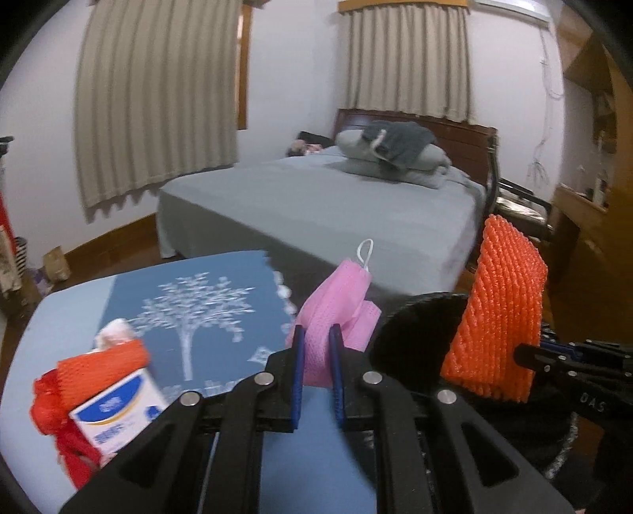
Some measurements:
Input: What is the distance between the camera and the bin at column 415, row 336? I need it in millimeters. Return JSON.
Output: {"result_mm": 332}
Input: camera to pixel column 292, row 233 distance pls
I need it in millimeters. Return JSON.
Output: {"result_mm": 712}
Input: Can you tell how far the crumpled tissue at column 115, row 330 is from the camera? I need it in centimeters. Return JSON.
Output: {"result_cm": 20.3}
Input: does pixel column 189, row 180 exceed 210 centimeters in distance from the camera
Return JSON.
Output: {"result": false}
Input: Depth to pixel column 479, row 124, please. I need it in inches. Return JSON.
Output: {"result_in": 62.0}
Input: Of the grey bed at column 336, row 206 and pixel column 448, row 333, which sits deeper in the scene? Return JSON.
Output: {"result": "grey bed at column 336, row 206"}
